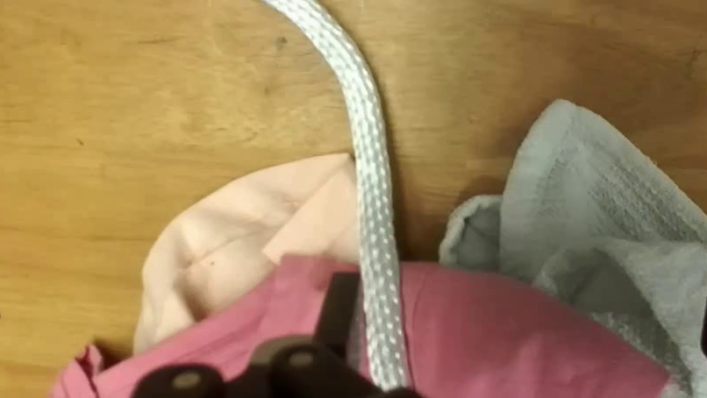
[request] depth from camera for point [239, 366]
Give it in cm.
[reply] 24.0 cm
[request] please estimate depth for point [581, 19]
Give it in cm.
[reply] 24.7 cm
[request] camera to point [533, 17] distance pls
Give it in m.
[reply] 0.250 m
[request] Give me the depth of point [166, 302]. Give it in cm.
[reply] 25.8 cm
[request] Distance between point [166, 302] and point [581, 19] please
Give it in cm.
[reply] 19.6 cm
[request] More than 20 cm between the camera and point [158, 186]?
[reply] yep
